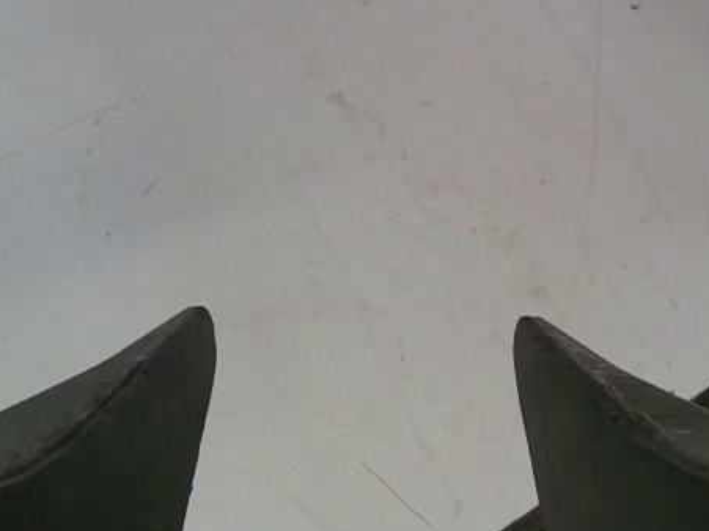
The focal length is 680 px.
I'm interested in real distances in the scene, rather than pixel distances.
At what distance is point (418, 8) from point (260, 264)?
0.654 feet

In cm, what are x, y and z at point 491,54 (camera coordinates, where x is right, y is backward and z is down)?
(9.0, -44.1, -14.0)

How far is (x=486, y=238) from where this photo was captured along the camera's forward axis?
0.42 metres

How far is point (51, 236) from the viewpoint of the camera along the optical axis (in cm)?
35.7

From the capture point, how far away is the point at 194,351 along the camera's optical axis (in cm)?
13.8

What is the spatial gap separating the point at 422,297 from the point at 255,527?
0.15 m

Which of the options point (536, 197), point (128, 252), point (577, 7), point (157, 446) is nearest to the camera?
point (157, 446)

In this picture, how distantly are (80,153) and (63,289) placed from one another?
0.07 metres

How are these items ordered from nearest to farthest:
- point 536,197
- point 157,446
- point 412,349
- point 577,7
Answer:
point 157,446, point 412,349, point 536,197, point 577,7

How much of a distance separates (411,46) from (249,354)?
0.22 metres

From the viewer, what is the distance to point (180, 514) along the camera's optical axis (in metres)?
0.13

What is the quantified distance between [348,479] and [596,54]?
12.88 inches

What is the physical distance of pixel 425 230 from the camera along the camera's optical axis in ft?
1.34

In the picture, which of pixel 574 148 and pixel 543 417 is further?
pixel 574 148

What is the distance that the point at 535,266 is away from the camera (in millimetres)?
420

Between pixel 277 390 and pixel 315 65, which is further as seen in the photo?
pixel 315 65

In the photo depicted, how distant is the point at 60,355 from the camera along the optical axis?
34.7cm

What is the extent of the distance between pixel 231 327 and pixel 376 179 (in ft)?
0.40

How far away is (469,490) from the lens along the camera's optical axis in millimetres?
384

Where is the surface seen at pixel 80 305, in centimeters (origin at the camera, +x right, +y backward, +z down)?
(-14.2, -35.4, 2.1)

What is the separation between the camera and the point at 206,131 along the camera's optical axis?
0.39 metres

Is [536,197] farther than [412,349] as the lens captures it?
Yes

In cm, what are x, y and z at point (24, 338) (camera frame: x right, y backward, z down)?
(-16.7, -34.5, 3.7)
